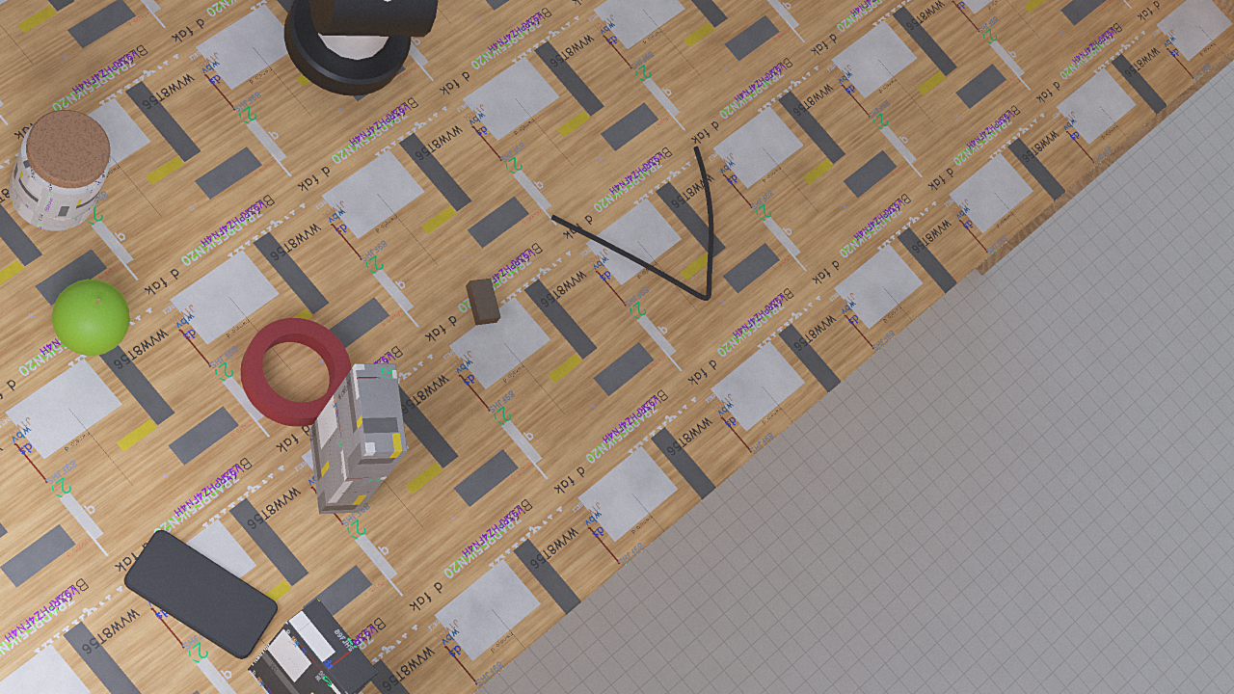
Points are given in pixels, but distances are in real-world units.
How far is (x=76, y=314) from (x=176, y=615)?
1.023ft

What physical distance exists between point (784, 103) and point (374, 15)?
1.816ft

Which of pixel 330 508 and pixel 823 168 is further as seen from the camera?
pixel 823 168

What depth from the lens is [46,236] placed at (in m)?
2.661

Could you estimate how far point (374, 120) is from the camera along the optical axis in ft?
9.331

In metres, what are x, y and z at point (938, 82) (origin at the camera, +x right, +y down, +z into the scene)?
(0.386, -0.317, 3.132)

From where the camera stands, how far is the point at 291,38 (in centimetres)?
281.5

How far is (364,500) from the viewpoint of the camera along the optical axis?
2.630 meters

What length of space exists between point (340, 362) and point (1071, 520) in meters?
1.534

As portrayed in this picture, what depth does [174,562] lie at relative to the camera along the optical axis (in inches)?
101.14

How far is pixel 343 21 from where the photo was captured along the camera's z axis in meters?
2.718

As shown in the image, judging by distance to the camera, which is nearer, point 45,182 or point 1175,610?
point 45,182

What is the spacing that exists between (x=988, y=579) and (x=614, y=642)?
1.955 ft

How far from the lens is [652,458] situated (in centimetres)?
280.6

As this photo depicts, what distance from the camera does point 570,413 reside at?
2792mm

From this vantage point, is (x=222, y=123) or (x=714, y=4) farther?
(x=714, y=4)

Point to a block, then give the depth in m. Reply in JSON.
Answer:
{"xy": [483, 302], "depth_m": 2.787}

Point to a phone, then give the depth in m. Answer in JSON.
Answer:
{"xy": [201, 594], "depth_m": 2.566}

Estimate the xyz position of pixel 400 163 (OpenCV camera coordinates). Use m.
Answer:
(-0.235, -0.199, 2.835)
